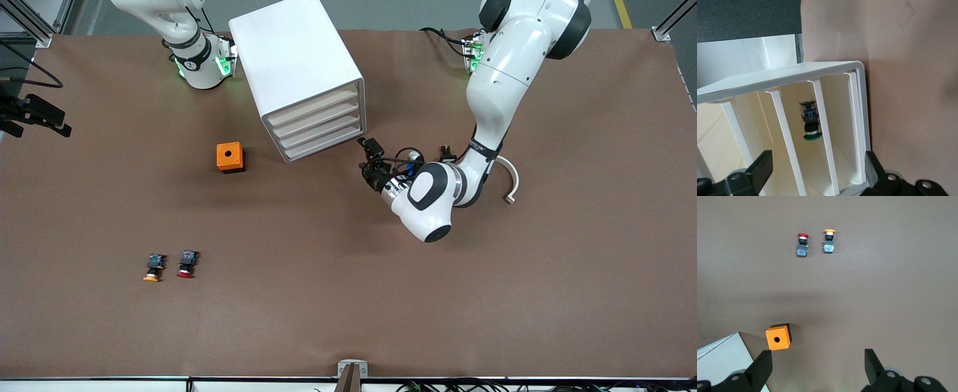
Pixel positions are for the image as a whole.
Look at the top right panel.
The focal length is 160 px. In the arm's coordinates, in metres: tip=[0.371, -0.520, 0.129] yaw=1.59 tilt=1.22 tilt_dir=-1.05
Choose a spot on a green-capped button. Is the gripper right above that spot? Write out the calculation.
Green-capped button: at (810, 122)
Where the gripper would land: (914, 124)
Error right in the picture ≈ -0.140 m
Error up in the picture ≈ -0.068 m
Picture right, in the arm's axes = (cos(yaw), sin(yaw)) = (cos(1.59), sin(1.59)) = (-0.019, 1.000)
Picture up, in the arm's axes = (-sin(yaw), cos(yaw)) = (-1.000, -0.019)
Move = error right × picture right + error up × picture up = -0.140 × (-0.019, 1.000) + (-0.068) × (-1.000, -0.019) = (0.071, -0.139) m
Target = tip + move = (0.371, -0.520) + (0.071, -0.139) = (0.442, -0.659) m
Length of the move = √(0.071² + (-0.139)²) = 0.156 m
Lined up (within 0.02 m)? 0.156 ≥ 0.02, so no
